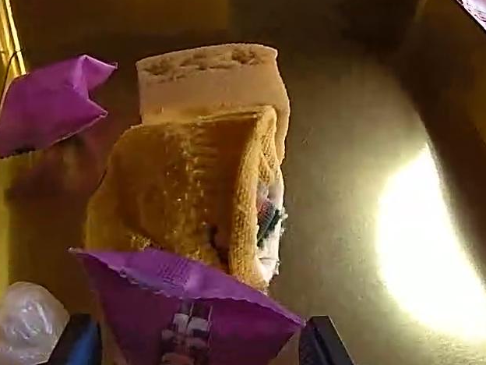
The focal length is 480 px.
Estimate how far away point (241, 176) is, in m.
0.133
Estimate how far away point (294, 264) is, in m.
0.193
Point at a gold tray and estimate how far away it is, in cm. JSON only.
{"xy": [466, 253], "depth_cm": 19.9}
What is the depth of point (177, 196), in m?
0.138
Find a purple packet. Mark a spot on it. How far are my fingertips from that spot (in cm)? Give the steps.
Where the fingertips would meet: pixel (197, 324), depth ≈ 13.1 cm
Purple packet: pixel (185, 324), depth ≈ 11.2 cm
Forward = object depth − fingertip depth = 11.2 − 13.1 = -1.9 cm
Right of the fingertips ≈ -0.3 cm
Down from the fingertips ≈ -0.5 cm
Distance = √(forward² + right² + down²) = √((-1.9)² + (-0.3)² + (-0.5)²) = 2.0 cm
